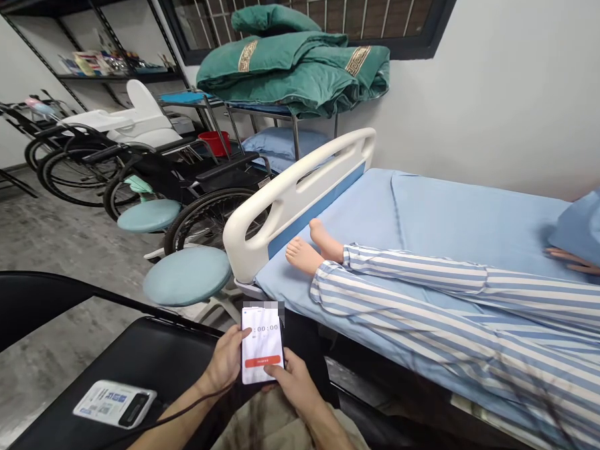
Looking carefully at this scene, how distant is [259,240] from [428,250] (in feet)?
1.652

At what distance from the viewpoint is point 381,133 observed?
135.2 cm

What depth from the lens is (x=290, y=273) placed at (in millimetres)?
553

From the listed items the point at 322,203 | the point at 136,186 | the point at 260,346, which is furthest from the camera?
the point at 136,186

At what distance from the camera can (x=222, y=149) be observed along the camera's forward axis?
1707 mm

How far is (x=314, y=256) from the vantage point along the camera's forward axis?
1.592 feet

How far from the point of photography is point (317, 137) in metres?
1.445

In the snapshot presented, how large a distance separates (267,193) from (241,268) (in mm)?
247

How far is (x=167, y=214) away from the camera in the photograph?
990mm

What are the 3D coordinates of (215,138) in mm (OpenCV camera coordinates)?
(-683, -915, 1713)

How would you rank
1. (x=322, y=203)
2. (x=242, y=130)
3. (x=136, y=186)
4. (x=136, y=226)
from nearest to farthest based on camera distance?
(x=322, y=203), (x=136, y=226), (x=136, y=186), (x=242, y=130)

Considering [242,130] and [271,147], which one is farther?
[242,130]

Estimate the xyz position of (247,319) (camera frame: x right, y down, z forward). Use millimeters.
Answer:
(-103, 246, 407)

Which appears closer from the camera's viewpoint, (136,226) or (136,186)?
(136,226)

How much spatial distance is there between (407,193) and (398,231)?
0.889 ft

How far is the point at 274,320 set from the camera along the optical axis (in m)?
0.408

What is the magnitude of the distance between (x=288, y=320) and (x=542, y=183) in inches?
80.95

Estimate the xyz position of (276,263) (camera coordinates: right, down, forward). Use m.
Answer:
(-0.065, 0.141, 0.570)

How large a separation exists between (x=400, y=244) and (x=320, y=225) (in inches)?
12.05

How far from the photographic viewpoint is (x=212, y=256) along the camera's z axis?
745 millimetres

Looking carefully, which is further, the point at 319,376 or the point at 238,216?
the point at 319,376

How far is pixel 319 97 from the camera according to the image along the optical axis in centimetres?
84.4

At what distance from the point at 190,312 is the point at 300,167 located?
1066 millimetres
